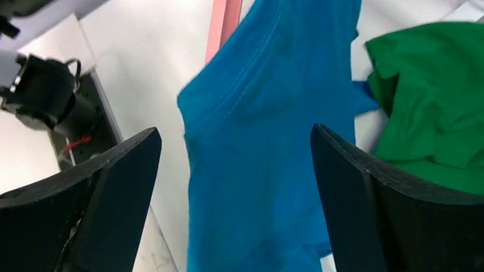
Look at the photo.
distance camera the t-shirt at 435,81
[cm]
In camera coordinates, the t-shirt at 435,81 has a depth of 38.4 cm.

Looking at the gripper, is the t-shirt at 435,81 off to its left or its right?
Aligning the TCP with the t-shirt at 435,81 requires a shift to the right.

